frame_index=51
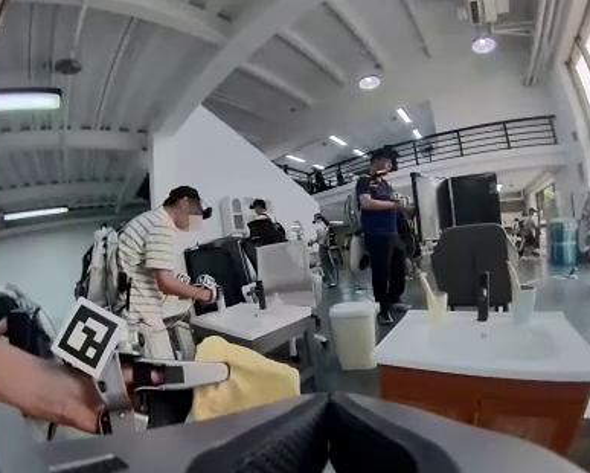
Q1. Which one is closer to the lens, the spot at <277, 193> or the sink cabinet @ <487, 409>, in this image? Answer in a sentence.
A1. The nearer one is the sink cabinet @ <487, 409>.

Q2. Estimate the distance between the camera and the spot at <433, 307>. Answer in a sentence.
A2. It's 0.73 m away.

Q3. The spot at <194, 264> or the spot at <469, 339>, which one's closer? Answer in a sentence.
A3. Pretty sure it's the spot at <469, 339>.

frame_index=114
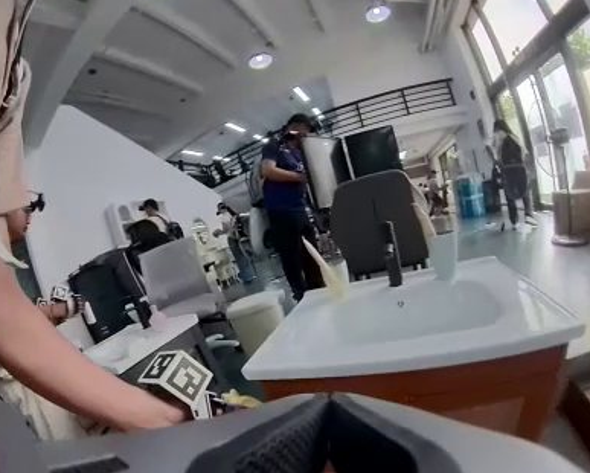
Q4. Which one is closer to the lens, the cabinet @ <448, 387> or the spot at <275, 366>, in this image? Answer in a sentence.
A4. That's the cabinet @ <448, 387>.

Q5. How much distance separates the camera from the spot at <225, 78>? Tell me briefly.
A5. Estimated at 5.75 m.

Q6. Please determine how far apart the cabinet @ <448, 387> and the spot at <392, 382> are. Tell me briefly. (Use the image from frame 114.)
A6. Estimated: 0.10 m.

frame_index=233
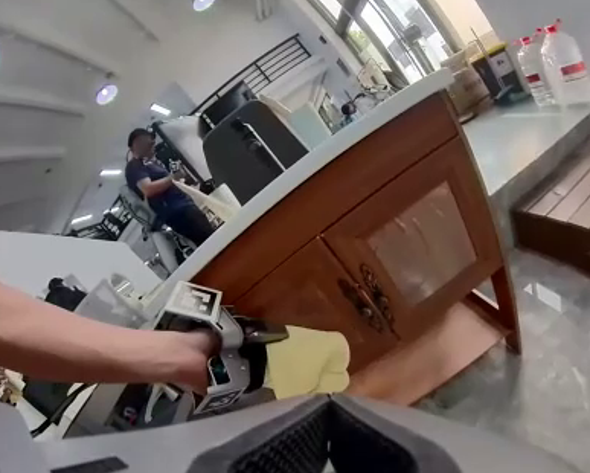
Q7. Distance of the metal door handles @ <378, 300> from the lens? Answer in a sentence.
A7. It's 0.37 m away.

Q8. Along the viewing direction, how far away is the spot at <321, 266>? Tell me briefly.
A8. Estimated at 0.36 m.

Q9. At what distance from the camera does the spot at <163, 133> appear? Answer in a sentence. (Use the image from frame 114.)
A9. It's 6.13 m away.

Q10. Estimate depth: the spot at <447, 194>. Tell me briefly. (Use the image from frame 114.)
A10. 4.97 m from the camera.

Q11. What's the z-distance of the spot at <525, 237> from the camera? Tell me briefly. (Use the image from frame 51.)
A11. 3.82 m from the camera.

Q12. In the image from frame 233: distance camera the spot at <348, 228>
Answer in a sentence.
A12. The depth is 0.34 m.

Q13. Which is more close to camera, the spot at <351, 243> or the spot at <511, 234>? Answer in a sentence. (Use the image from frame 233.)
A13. Pretty sure it's the spot at <351, 243>.

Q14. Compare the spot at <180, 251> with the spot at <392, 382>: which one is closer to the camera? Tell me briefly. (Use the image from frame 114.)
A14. Going with the spot at <392, 382>.

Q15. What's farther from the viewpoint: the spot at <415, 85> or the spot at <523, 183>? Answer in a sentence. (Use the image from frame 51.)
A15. It's the spot at <415, 85>.

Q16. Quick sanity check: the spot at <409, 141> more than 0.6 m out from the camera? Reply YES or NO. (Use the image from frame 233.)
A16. NO.

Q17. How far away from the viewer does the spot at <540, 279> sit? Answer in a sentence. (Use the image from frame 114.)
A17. The spot at <540, 279> sits about 1.02 m away.

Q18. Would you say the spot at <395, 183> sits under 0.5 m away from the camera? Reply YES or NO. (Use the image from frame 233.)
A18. YES.

